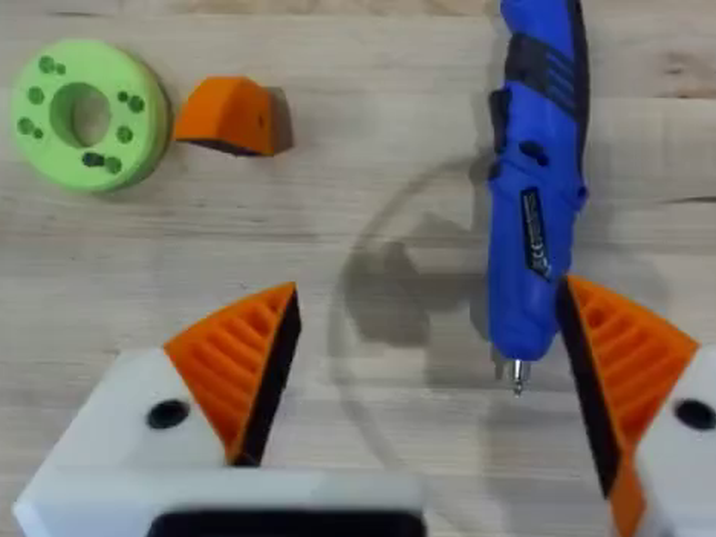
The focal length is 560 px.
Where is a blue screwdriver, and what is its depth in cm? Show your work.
Pixel: (539, 106)
Endpoints: (491, 196), (584, 198)
Apparent size = √((584 − 491)² + (198 − 196)²) = 93 px
Real size ≈ 5.3 cm
Depth = focal length × real size ÷ apparent size = 560 × 5.3 ÷ 93 = 31.9 cm
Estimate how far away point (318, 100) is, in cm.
34.3
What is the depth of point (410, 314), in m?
0.353
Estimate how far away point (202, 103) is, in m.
0.273
